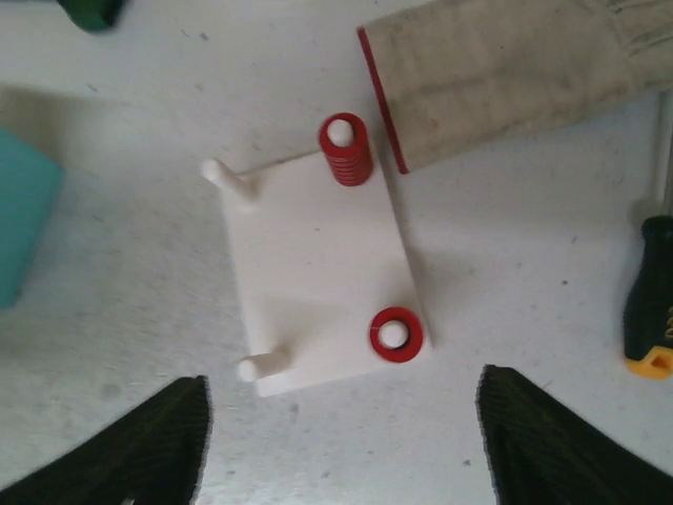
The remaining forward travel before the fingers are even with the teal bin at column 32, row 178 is 237mm.
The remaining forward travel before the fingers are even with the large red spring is 174mm.
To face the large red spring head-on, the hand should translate 2mm to the right and 21mm up.
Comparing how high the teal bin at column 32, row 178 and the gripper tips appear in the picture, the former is higher.
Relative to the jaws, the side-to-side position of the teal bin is 245mm to the left.
